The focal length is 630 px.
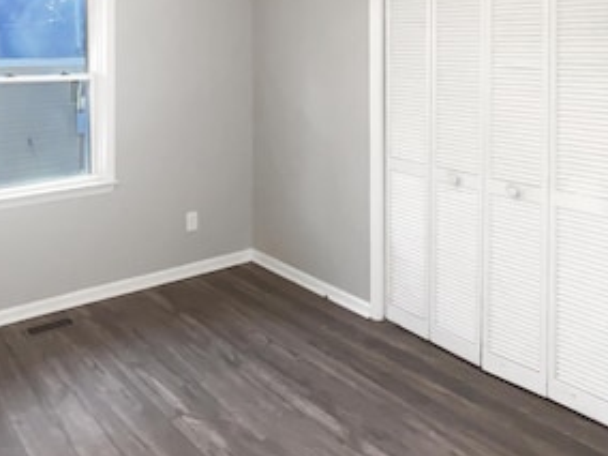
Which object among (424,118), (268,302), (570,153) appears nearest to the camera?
(570,153)

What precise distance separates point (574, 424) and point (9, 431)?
2393 mm

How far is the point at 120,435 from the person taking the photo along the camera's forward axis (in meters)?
2.73

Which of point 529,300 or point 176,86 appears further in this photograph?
point 176,86

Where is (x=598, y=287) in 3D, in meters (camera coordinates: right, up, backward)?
(1.22, -0.22, -2.96)

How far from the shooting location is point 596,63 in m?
2.76

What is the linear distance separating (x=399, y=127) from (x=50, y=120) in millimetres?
2093

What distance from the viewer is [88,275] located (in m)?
3.93

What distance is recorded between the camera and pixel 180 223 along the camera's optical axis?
4316 millimetres

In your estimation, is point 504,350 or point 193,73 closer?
point 504,350

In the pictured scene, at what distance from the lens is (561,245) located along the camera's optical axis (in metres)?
3.05

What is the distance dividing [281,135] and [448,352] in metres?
1.71

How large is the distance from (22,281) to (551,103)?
9.77 ft

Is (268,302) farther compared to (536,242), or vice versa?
(268,302)

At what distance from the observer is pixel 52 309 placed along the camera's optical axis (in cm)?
379

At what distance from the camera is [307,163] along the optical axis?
420cm

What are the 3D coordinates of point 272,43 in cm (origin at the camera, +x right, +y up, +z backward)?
(-22, 129, -425)

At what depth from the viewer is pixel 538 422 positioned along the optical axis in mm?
3047

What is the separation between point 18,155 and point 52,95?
42cm

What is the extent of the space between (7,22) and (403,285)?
275 centimetres

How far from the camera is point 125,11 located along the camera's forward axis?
369 cm

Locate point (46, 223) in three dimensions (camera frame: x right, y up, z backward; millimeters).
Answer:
(-1560, 27, -3660)

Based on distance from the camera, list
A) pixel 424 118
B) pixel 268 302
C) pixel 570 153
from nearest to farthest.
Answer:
1. pixel 570 153
2. pixel 424 118
3. pixel 268 302
